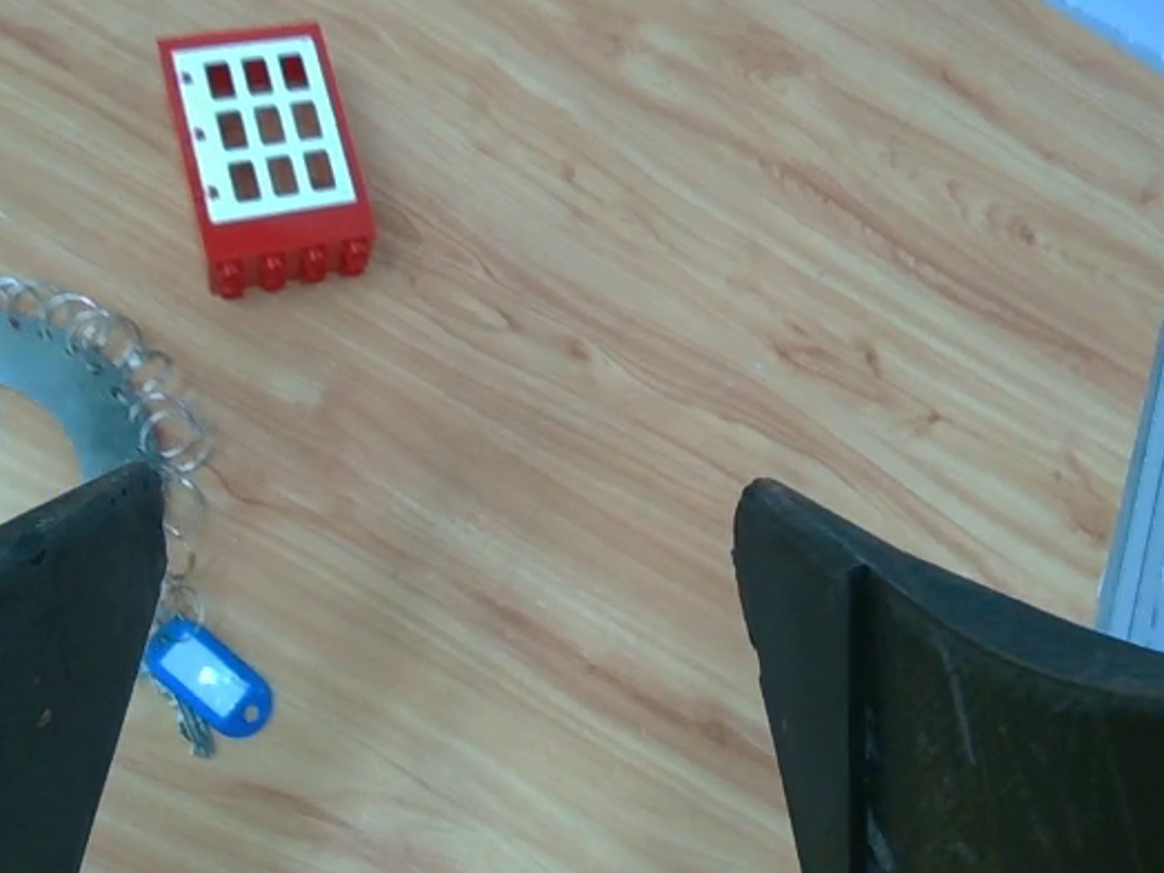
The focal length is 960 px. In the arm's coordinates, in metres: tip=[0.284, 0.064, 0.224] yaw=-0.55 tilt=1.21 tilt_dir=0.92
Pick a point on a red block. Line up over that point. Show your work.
Red block: pixel (269, 158)
Spot straight below the gripper: (325, 607)
Gap right in the image ≈ -0.031 m
Gap up in the image ≈ 0.160 m
Image right, in the arm's axes = (cos(yaw), sin(yaw)) = (cos(-0.55), sin(-0.55)) = (0.853, -0.523)
Image up, in the arm's axes = (-sin(yaw), cos(yaw)) = (0.523, 0.853)
Move = gap right × image right + gap up × image up = -0.031 × (0.853, -0.523) + 0.160 × (0.523, 0.853) = (0.057, 0.153) m
New position = tip + move = (0.284, 0.064) + (0.057, 0.153) = (0.341, 0.217) m
Length of the move = √(0.057² + 0.153²) = 0.163 m
Lined up before the move (within 0.02 m)? 0.163 ≥ 0.02, so no
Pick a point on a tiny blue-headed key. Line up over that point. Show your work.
Tiny blue-headed key: pixel (198, 669)
Spot straight below the gripper: (325, 607)
Gap right in the image ≈ -0.042 m
Gap up in the image ≈ -0.023 m
Image right, in the arm's axes = (cos(yaw), sin(yaw)) = (cos(-0.55), sin(-0.55)) = (0.853, -0.523)
Image up, in the arm's axes = (-sin(yaw), cos(yaw)) = (0.523, 0.853)
Move = gap right × image right + gap up × image up = -0.042 × (0.853, -0.523) + (-0.023) × (0.523, 0.853) = (-0.048, 0.002) m
New position = tip + move = (0.284, 0.064) + (-0.048, 0.002) = (0.236, 0.066) m
Length of the move = √((-0.048)² + 0.002²) = 0.048 m
Lined up before the move (within 0.02 m)? 0.048 ≥ 0.02, so no
